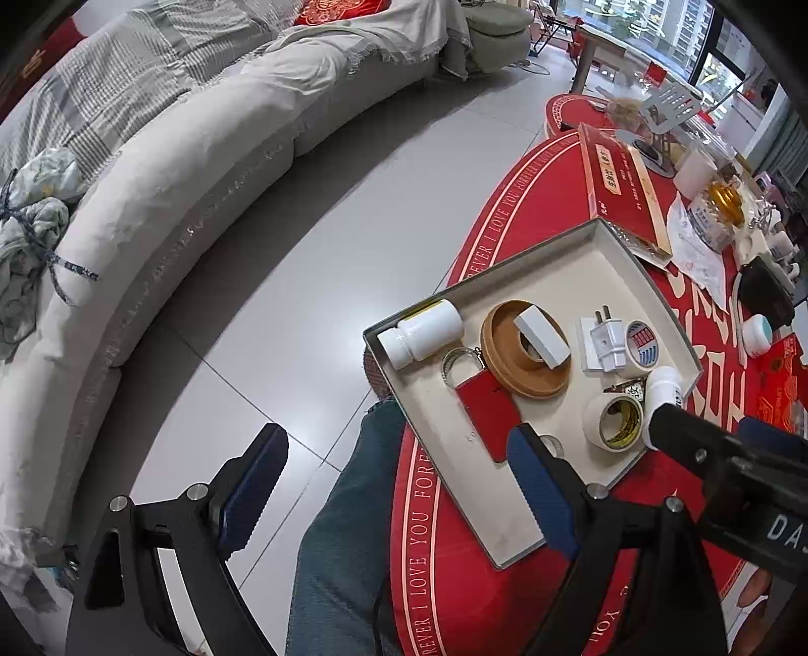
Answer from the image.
> Teleop here, how wide is the small white bottle so I can set the jaws, in cm?
3.3 cm
> How long is the small white bottle, measured along its longest visible side, in cm?
6.2 cm
> distance the small white bottle at (422, 333) and the grey sofa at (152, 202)
(Unit: cm)
61.4 cm
> Do you think the small white bottle or the grey sofa is closer to the camera?
The small white bottle
